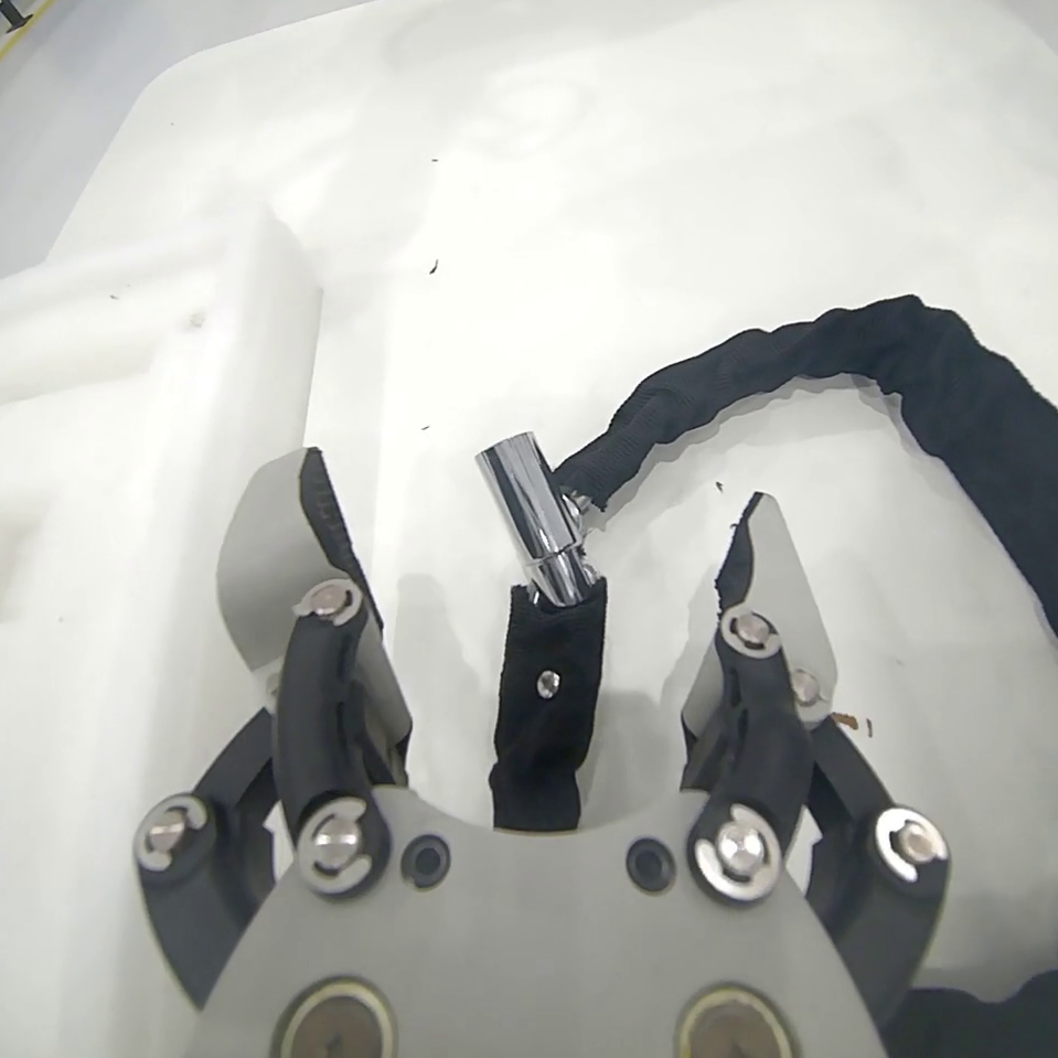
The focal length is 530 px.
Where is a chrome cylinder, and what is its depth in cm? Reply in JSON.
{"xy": [544, 524], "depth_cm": 14.3}
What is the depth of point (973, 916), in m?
0.117
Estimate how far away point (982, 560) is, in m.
0.153
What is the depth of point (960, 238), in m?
0.207
